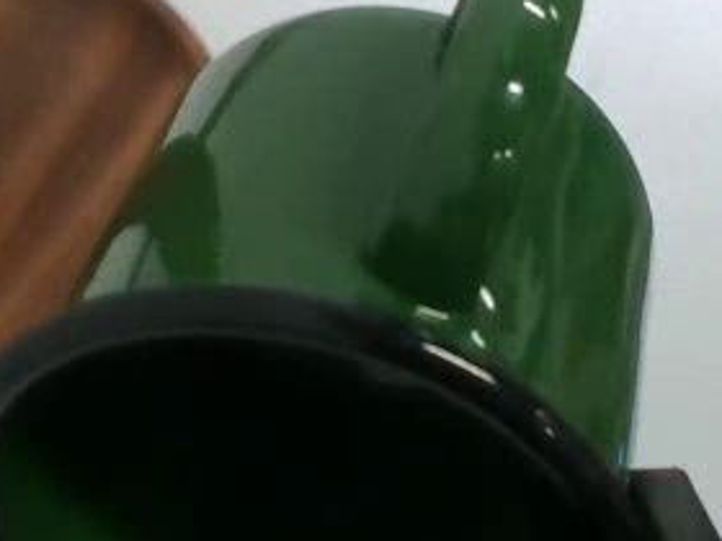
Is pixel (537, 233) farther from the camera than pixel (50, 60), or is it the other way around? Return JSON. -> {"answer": "pixel (50, 60)"}
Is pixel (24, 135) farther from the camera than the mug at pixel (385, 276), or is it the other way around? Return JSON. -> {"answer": "pixel (24, 135)"}
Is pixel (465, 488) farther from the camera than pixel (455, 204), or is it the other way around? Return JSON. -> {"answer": "pixel (465, 488)"}
